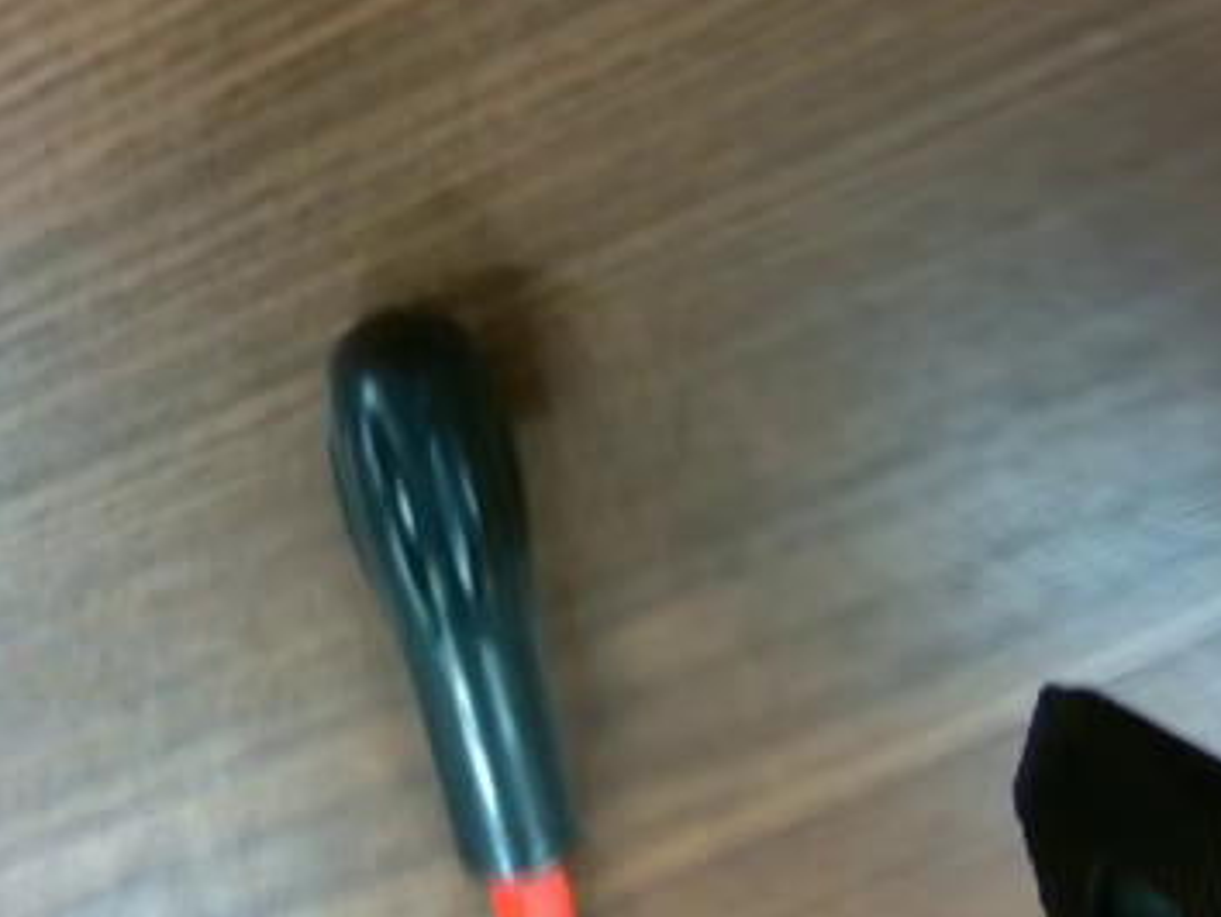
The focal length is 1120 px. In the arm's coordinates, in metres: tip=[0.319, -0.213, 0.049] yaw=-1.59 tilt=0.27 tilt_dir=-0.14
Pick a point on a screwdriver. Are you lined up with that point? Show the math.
Screwdriver: at (429, 480)
Going straight down, the gripper lands at: (464, 549)
Offset right in the picture ≈ -0.004 m
Offset up in the picture ≈ 0.009 m
Picture right, in the arm's axes = (cos(yaw), sin(yaw)) = (cos(-1.59), sin(-1.59)) = (-0.019, -1.000)
Picture up, in the arm's axes = (-sin(yaw), cos(yaw)) = (1.000, -0.019)
Move = offset right × picture right + offset up × picture up = -0.004 × (-0.019, -1.000) + 0.009 × (1.000, -0.019) = (0.009, 0.004) m
Goal = tip + move = (0.319, -0.213) + (0.009, 0.004) = (0.328, -0.209) m
Distance to move = √(0.009² + 0.004²) = 0.010 m
Lined up (within 0.02 m)? 0.010 < 0.02, so yes
